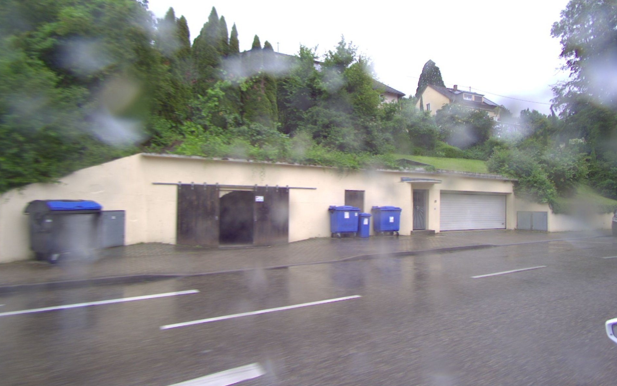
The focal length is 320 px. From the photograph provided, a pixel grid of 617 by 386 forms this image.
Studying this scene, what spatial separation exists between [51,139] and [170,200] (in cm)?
409

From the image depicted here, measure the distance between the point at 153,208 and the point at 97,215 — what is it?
1986 mm

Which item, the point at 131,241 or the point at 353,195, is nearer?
the point at 131,241

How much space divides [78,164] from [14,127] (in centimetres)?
197

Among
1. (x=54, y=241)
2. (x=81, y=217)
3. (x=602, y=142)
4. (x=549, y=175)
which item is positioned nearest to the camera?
(x=54, y=241)

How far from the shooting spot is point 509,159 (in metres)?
20.0

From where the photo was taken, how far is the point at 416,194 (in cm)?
1696

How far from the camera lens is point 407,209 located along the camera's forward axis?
605 inches

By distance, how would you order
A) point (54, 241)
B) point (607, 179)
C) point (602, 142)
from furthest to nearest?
point (602, 142) → point (607, 179) → point (54, 241)

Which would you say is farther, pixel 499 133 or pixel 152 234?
pixel 499 133

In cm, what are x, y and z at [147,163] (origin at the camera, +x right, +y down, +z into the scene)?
(-569, -100, 1139)

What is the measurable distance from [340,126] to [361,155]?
2032mm

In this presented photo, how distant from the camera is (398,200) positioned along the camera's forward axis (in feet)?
50.8

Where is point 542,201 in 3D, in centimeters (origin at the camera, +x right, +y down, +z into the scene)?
(1366, 45, 1854)

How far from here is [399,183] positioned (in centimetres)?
1550

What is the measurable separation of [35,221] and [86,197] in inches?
45.0

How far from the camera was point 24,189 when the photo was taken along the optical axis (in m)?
8.01

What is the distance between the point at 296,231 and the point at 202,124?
6353 millimetres

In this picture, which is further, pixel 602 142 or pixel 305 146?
pixel 602 142

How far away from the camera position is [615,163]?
84.7 feet

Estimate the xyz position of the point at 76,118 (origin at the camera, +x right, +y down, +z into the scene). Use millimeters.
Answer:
(-6474, -1990, 9009)

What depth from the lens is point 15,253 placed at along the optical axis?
7.75 m

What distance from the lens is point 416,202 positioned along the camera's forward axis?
55.1 ft
